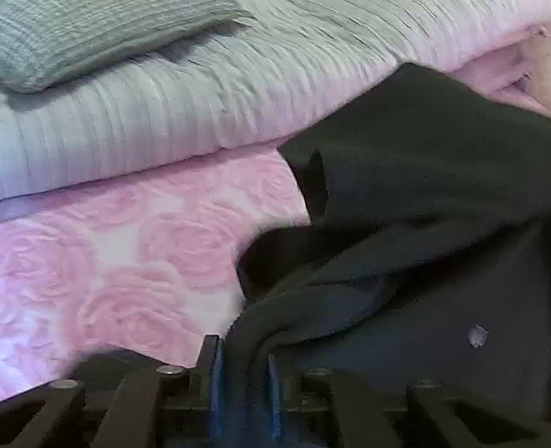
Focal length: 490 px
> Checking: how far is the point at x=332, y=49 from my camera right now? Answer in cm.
~70.1 cm.
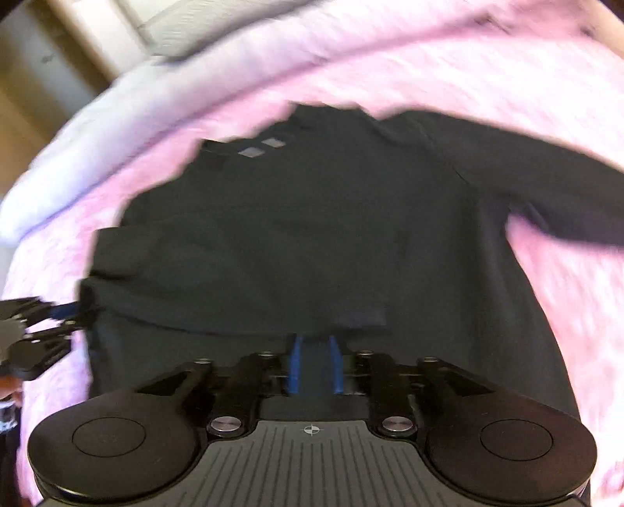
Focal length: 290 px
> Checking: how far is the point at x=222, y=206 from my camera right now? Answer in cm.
~29.6 cm.
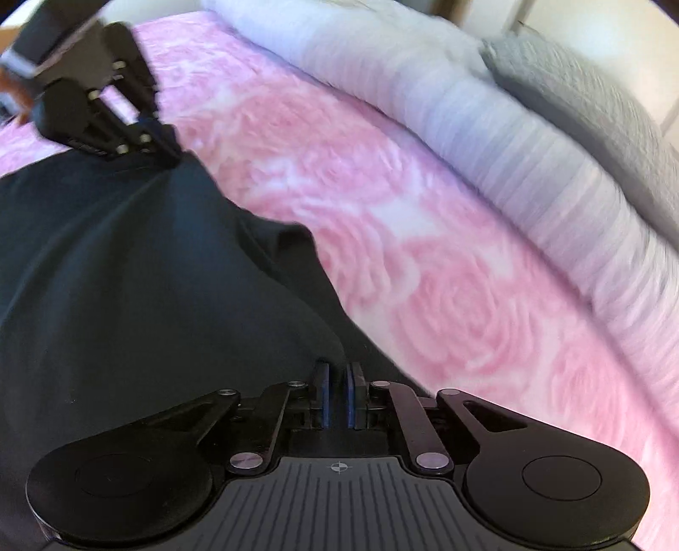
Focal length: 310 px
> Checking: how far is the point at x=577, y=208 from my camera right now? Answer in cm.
~21.0 cm.
